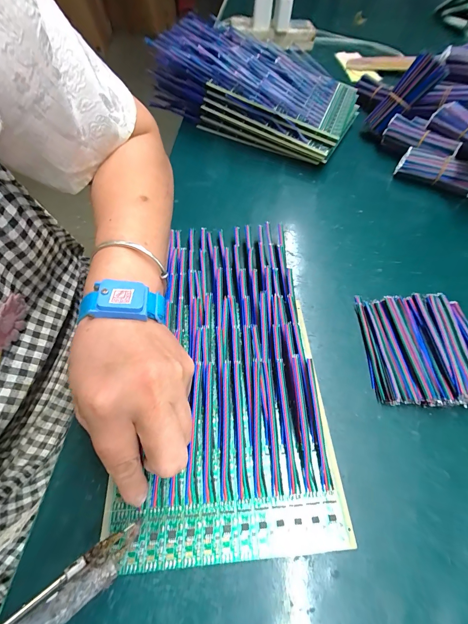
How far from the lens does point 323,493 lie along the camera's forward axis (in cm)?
19.3

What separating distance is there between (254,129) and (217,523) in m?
0.461

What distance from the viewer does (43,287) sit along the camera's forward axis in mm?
211

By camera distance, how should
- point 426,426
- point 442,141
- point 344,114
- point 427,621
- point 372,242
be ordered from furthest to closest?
point 344,114
point 442,141
point 372,242
point 426,426
point 427,621

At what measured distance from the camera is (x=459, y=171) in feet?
1.225

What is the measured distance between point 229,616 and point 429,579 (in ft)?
0.423

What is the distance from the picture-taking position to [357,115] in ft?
1.575

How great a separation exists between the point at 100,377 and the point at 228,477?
0.118 meters

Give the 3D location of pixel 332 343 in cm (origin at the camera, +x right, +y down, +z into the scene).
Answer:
(9.4, 3.0, 25.9)

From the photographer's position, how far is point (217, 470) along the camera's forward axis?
197 mm

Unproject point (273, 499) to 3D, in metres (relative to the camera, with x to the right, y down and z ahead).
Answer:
(0.027, 0.131, 0.189)

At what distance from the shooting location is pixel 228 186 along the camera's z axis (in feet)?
1.240

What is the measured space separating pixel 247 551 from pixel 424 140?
1.815 ft

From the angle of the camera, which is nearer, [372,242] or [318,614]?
[318,614]

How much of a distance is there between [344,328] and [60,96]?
0.292 m

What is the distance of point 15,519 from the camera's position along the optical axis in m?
0.230

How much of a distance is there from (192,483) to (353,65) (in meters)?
0.943

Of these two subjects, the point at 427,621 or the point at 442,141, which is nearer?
the point at 427,621

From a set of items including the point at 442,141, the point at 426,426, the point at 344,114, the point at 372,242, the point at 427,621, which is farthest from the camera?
the point at 344,114

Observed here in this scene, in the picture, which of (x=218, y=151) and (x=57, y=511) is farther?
(x=218, y=151)

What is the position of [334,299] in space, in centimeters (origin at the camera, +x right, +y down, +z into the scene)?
(10.8, -1.3, 28.8)

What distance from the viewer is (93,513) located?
0.183 meters

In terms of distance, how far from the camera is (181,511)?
0.184 metres
